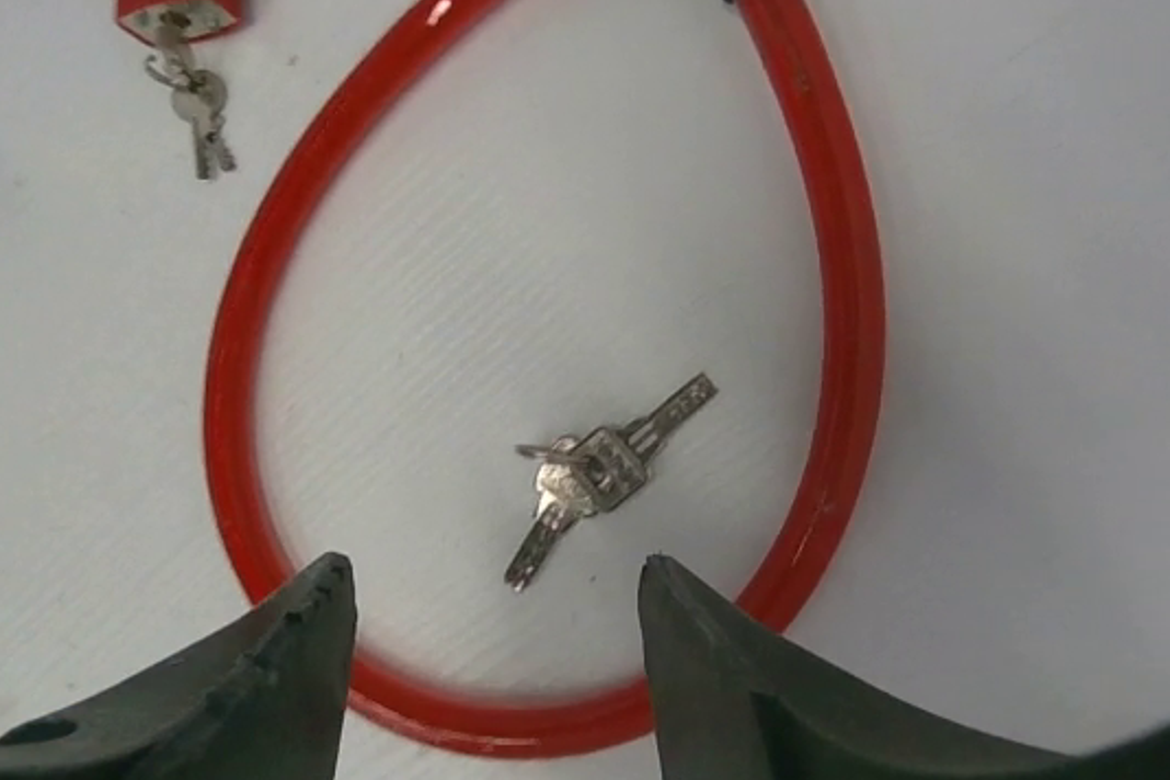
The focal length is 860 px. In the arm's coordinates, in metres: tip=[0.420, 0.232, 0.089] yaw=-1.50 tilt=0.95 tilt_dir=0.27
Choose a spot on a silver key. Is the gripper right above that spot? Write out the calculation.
Silver key: at (594, 474)
Spot straight below the gripper: (572, 551)
Offset right in the picture: about 0.005 m
Offset up in the picture: about 0.020 m
Picture right, in the arm's axes = (cos(yaw), sin(yaw)) = (cos(-1.50), sin(-1.50)) = (0.071, -0.997)
Picture up, in the arm's axes = (-sin(yaw), cos(yaw)) = (0.997, 0.071)
Move = offset right * picture right + offset up * picture up = 0.005 * (0.071, -0.997) + 0.020 * (0.997, 0.071) = (0.020, -0.004) m
Goal = tip + move = (0.420, 0.232) + (0.020, -0.004) = (0.440, 0.228) m
Length of the move = sqrt(0.020^2 + (-0.004)^2) = 0.02040 m
Lined up (within 0.02 m)? 0.02040 >= 0.02, so no
